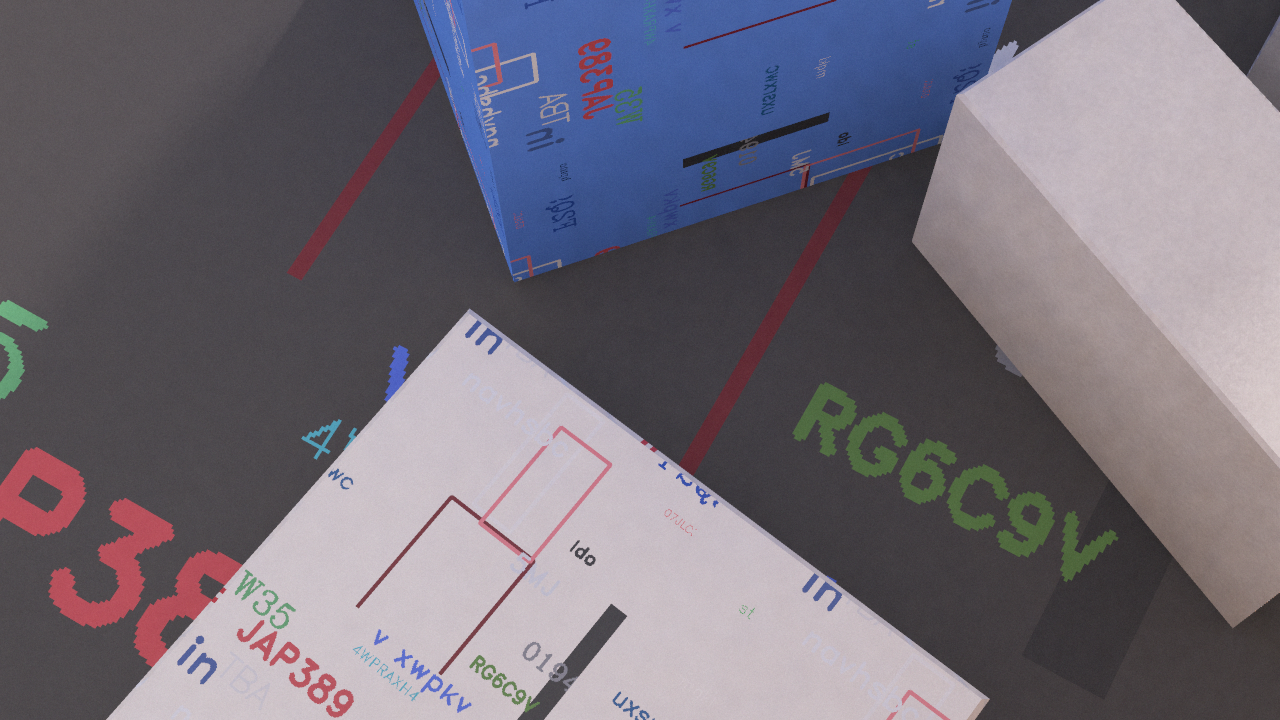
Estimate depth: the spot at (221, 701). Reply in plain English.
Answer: The spot at (221, 701) sits about 23.4 cm away.
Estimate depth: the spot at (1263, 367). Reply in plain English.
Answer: I'd estimate 22.6 cm.
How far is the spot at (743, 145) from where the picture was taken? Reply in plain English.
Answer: Roughly 26.5 cm from the viewpoint.
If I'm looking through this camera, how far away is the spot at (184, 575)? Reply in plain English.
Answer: 26.7 cm, roughly.
